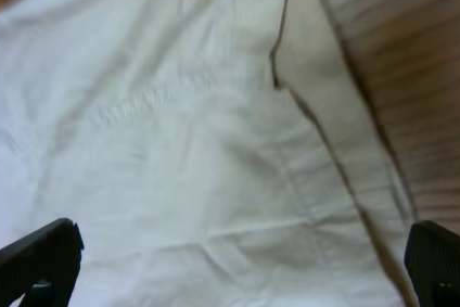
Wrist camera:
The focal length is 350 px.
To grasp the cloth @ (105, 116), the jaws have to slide left.
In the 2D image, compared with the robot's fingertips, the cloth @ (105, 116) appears higher.
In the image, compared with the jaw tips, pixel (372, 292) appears lower.
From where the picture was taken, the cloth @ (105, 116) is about 25.6 cm away.
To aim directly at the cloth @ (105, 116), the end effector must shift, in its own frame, down.
